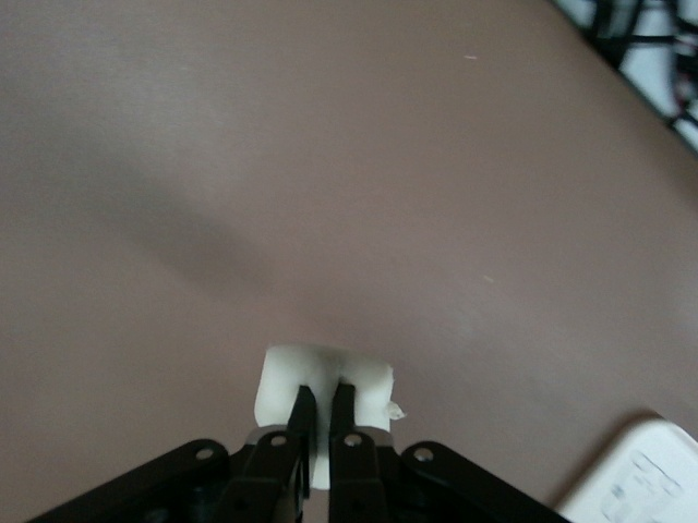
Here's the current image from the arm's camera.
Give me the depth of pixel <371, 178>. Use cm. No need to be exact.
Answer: 30 cm
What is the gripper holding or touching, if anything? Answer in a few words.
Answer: A white, soft-looking block
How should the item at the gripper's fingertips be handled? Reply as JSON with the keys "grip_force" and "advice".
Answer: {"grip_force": "light", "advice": "It looks soft and may tear, so squeeze gently and move it slowly."}
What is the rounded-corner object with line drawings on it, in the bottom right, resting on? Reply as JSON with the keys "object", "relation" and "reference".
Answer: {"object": "rounded-corner object with line drawings", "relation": "on", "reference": "brownish surface"}
